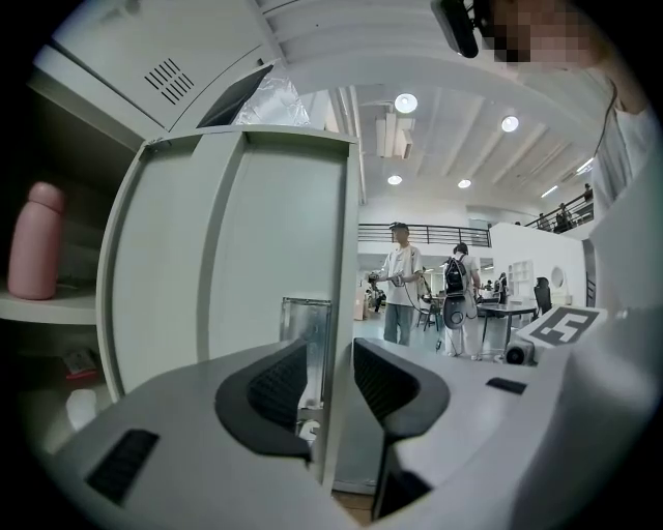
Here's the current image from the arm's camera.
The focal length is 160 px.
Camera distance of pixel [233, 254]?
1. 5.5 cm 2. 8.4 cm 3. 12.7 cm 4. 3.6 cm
3
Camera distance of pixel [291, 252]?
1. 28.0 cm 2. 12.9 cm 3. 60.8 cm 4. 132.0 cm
2
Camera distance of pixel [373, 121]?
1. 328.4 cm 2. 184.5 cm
1
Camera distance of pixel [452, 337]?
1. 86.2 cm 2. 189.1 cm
2
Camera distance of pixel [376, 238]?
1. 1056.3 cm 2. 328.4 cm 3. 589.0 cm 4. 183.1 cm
3
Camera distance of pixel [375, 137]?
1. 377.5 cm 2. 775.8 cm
1
